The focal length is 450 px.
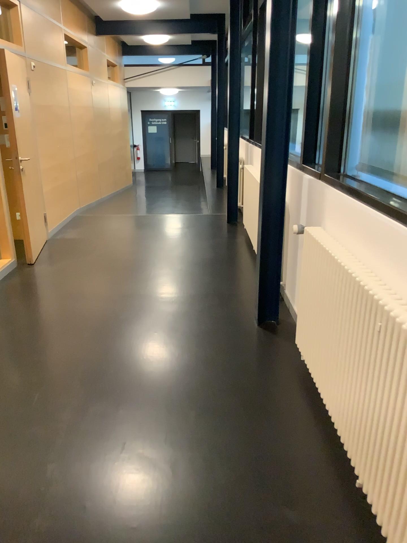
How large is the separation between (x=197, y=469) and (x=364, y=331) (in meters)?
0.92

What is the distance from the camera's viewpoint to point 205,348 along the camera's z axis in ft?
9.59

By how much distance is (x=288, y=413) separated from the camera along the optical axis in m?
2.26

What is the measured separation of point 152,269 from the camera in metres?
4.37

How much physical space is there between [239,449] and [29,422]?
1045 millimetres

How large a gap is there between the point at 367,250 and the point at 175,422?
1.22 meters

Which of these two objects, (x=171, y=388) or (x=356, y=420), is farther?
(x=171, y=388)

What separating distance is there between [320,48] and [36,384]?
8.82ft

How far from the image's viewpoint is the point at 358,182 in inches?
89.3

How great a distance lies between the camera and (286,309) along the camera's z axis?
10.9ft

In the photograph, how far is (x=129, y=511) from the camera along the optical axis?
1720 millimetres

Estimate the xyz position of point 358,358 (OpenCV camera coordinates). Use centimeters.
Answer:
(60, 36, 173)

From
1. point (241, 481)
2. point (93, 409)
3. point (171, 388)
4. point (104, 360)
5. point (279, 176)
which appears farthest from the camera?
point (279, 176)

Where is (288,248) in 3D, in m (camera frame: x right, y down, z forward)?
(0.60, -0.12, 3.14)

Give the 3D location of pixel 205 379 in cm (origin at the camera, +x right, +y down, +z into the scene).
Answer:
(2, 65, 257)

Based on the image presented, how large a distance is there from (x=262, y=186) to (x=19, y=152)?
2.58 m

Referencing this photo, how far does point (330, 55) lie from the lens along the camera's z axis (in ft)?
8.60

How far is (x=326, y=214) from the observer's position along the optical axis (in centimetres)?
250

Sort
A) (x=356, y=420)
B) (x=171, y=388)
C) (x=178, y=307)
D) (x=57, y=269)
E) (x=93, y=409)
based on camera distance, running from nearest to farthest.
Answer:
(x=356, y=420), (x=93, y=409), (x=171, y=388), (x=178, y=307), (x=57, y=269)

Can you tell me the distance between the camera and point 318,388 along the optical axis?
2.32 metres

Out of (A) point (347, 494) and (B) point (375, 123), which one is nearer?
(A) point (347, 494)

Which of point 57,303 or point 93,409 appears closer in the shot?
point 93,409

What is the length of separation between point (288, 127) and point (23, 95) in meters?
2.88
